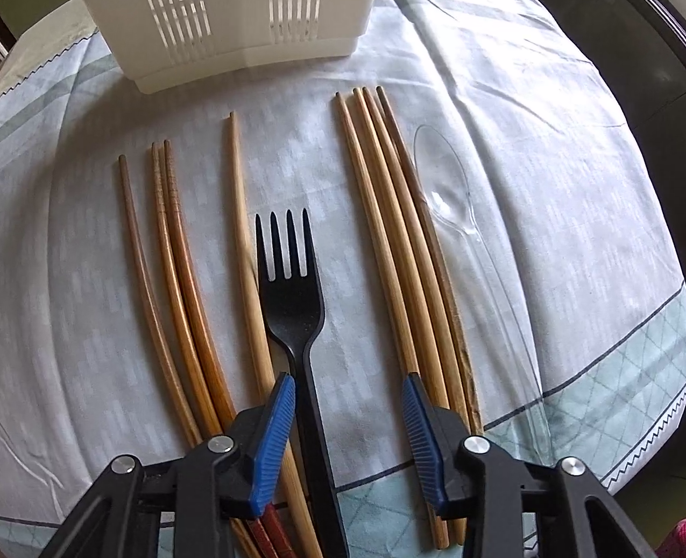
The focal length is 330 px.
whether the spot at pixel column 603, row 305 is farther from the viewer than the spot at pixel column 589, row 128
No

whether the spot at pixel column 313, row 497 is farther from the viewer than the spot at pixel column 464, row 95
No

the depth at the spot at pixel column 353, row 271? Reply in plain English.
That's 5.6 inches.

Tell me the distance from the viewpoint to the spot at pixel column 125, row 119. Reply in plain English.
Somewhere near 5.7 inches.

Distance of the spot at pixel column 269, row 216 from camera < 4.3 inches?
No

